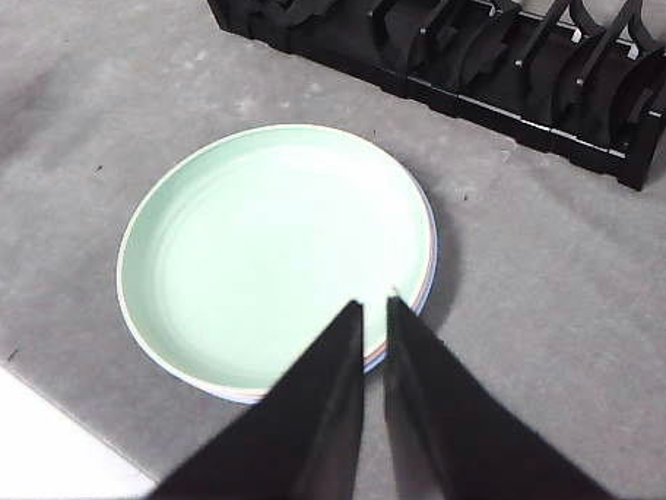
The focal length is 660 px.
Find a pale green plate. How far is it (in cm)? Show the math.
Position in the image: (284, 222)
Edge pixels: (119, 303), (431, 213)
Size in the image = √((431 - 119)² + (303 - 213)²) = 325 px
Real size ≈ 21.2 cm
Distance from the camera = focal length × real size / size in the image = 660 × 21.2 / 325 = 43.1 cm
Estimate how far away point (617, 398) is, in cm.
37.5
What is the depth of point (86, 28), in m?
0.660
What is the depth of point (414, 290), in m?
0.415
